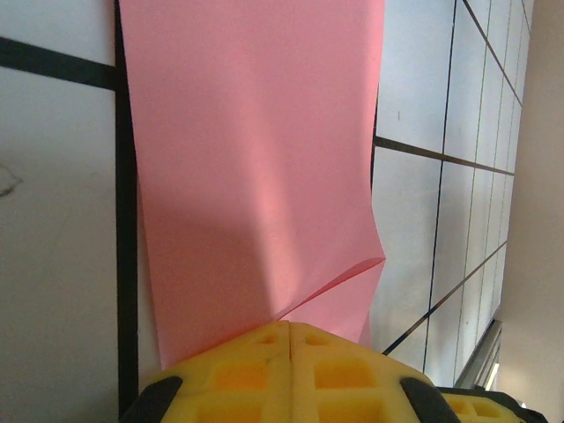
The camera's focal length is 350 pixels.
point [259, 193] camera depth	9 centimeters
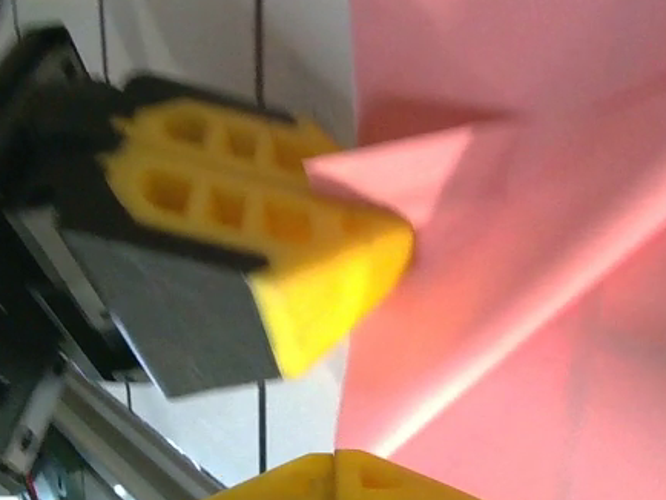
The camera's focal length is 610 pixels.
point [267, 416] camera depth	20 centimeters
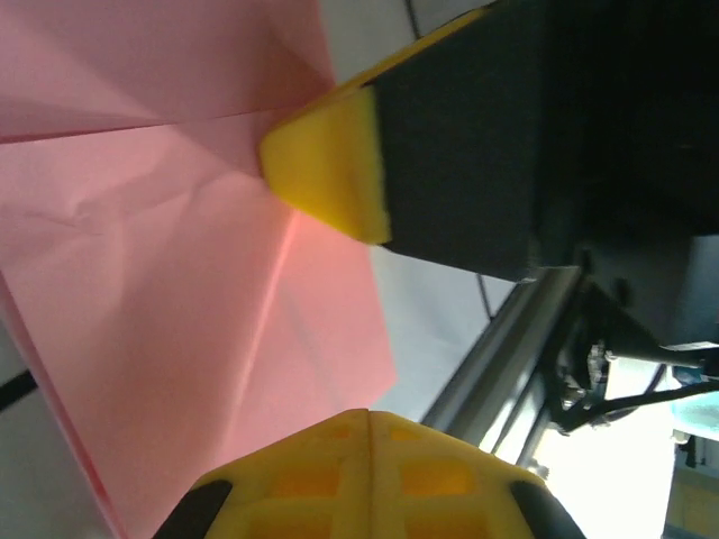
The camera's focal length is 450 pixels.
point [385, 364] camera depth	16 centimeters
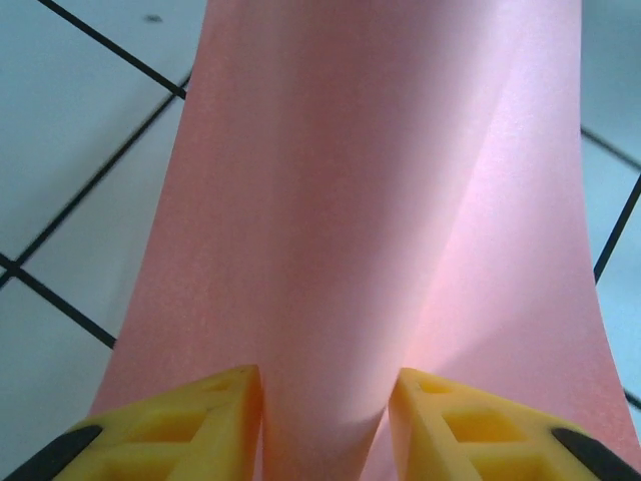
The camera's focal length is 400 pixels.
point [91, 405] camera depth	14 centimeters
